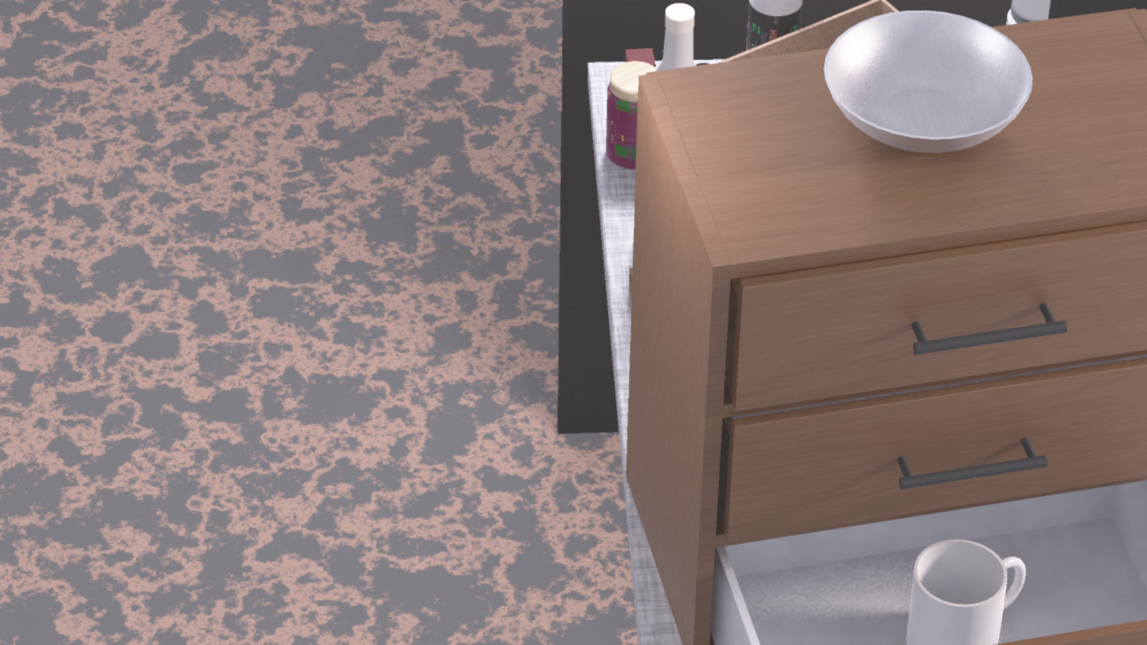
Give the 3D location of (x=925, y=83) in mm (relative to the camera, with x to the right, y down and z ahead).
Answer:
(322, -218, 3170)

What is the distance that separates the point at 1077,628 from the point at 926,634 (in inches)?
6.68

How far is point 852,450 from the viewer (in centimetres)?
316.0

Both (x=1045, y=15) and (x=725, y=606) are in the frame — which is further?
(x=1045, y=15)

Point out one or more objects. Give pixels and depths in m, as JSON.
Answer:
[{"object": "bowl", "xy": [927, 80], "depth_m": 3.173}]

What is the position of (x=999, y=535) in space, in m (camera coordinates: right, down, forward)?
(0.424, 0.212, 3.447)

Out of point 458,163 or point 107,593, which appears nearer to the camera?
point 107,593

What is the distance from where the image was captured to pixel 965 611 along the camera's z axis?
10.641 ft

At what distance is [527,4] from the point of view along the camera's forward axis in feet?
18.54

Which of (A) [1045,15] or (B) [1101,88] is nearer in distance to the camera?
(B) [1101,88]

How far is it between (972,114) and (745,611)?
50.3cm

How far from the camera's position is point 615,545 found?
15.573ft

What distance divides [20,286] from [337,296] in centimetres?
47.0

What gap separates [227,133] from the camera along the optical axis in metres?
5.39

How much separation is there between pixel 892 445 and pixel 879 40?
14.59 inches

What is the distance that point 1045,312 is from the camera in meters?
3.08

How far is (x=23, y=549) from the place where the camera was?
472.7cm

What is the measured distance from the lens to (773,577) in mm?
3401
